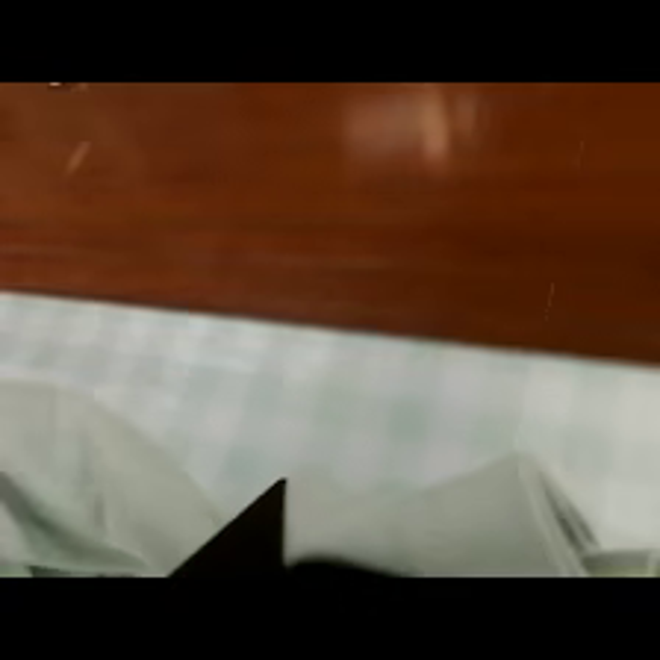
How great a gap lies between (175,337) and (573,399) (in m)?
0.413

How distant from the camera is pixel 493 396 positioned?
59.9 centimetres

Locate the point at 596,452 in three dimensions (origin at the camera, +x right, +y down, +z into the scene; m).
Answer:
(0.257, 0.071, 0.561)

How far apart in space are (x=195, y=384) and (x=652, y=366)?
1.405 ft

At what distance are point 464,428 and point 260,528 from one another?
0.469m

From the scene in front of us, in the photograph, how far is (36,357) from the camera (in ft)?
2.633

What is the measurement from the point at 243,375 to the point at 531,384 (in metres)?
0.280

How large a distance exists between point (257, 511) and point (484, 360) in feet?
1.599

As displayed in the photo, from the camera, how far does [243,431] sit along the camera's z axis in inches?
26.51

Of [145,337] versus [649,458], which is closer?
[649,458]

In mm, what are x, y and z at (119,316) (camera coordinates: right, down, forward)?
(-198, -59, 799)

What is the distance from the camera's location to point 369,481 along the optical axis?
0.602 metres

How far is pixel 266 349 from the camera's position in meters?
0.703

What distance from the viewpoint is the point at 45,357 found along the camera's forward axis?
798 mm

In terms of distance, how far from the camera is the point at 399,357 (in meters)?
0.646

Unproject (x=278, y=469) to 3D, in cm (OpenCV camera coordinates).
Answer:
(-0.8, 9.8, 63.9)

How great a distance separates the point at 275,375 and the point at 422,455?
0.563ft

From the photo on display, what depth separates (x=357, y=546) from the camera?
5.72 inches

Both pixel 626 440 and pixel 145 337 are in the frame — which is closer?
pixel 626 440

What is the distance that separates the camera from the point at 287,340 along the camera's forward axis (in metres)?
0.699

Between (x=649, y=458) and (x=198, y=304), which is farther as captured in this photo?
(x=198, y=304)
